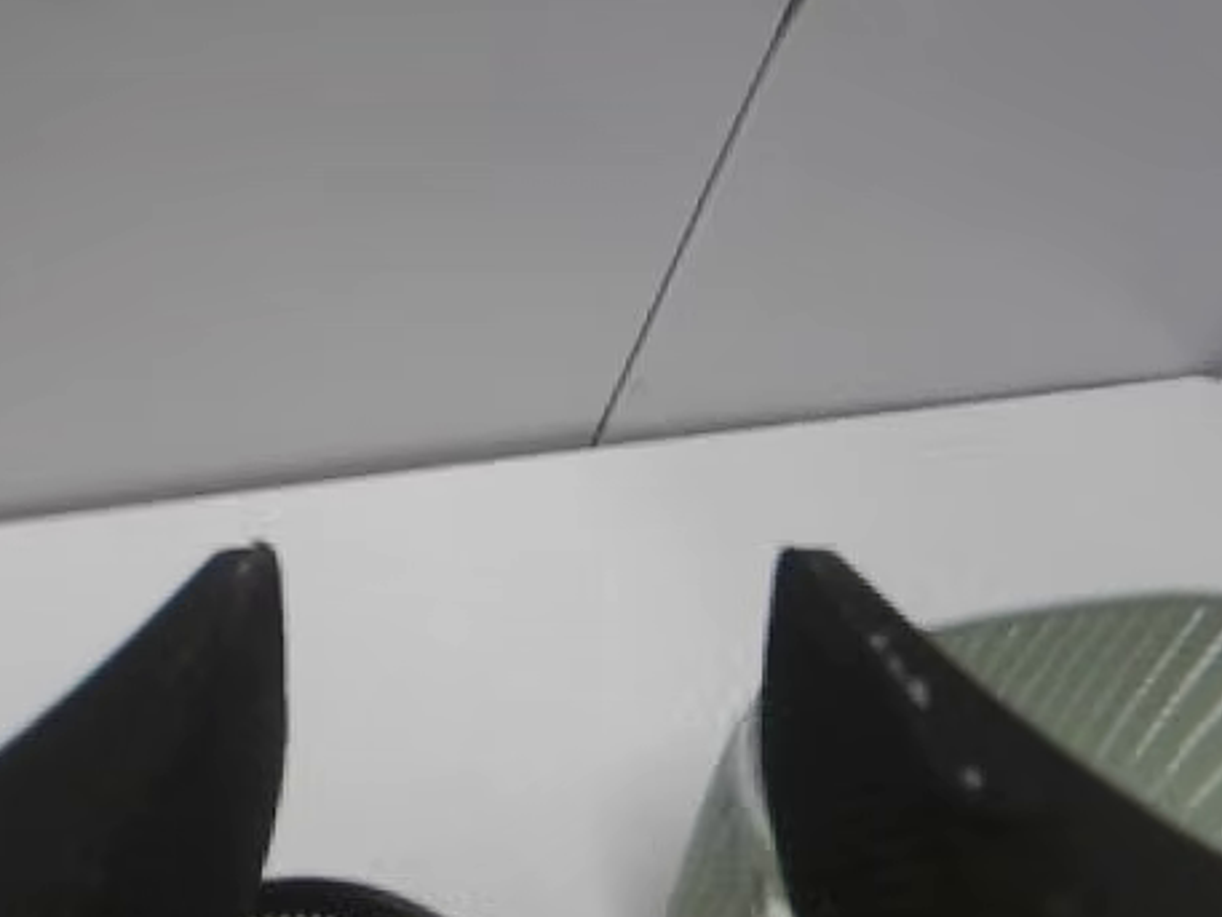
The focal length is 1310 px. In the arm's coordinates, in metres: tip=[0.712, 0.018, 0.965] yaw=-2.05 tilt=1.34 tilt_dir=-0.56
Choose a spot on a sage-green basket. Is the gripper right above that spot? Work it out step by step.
Sage-green basket: pixel (1204, 704)
Going straight down, the gripper lands: below the picture
Gap right in the picture: about 0.248 m
Gap up in the picture: about 0.158 m
Picture right, in the arm's axes = (cos(yaw), sin(yaw)) = (cos(-2.05), sin(-2.05)) = (-0.461, -0.887)
Picture up, in the arm's axes = (-sin(yaw), cos(yaw)) = (0.887, -0.461)
Move = gap right * picture right + gap up * picture up = 0.248 * (-0.461, -0.887) + 0.158 * (0.887, -0.461) = (0.026, -0.293) m
Goal = tip + move = (0.712, 0.018) + (0.026, -0.293) = (0.738, -0.275) m
Distance to move = sqrt(0.026^2 + (-0.293)^2) = 0.294 m
Lined up (within 0.02 m)? 0.294 >= 0.02, so no
